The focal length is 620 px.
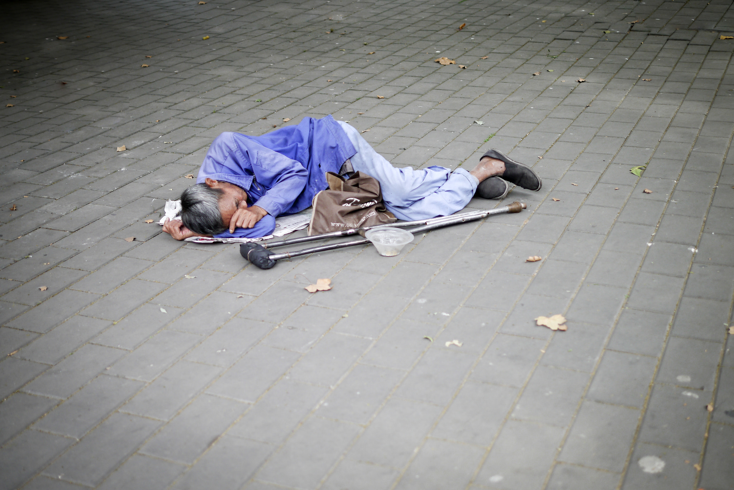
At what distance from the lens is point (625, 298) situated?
3.55 meters

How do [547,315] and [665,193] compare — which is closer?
[547,315]

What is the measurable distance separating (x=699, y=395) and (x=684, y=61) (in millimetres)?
6017

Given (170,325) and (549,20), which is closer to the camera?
(170,325)

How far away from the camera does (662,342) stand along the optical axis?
125 inches

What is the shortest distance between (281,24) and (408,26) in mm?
2179

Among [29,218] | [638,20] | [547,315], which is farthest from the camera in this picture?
[638,20]

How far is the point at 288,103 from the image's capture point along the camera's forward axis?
710 centimetres

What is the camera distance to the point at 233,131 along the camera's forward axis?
650 cm

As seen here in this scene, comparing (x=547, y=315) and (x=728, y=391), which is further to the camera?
(x=547, y=315)

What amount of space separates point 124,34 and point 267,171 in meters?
7.44

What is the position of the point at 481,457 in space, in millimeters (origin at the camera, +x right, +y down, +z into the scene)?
(482, 899, 2623)

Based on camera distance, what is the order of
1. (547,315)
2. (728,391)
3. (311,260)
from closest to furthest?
(728,391), (547,315), (311,260)

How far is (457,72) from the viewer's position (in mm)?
7777

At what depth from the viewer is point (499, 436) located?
272 cm

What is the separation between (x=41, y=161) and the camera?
6023mm

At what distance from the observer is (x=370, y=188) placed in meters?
4.44

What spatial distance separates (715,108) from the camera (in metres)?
6.18

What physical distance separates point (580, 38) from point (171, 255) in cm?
689

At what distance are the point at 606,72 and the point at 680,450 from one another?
5.84m

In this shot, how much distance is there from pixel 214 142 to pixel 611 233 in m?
2.87

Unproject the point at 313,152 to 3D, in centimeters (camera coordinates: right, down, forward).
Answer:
(-39, -67, 454)

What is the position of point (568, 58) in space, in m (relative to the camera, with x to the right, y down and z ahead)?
(2.60, -2.40, 7.99)
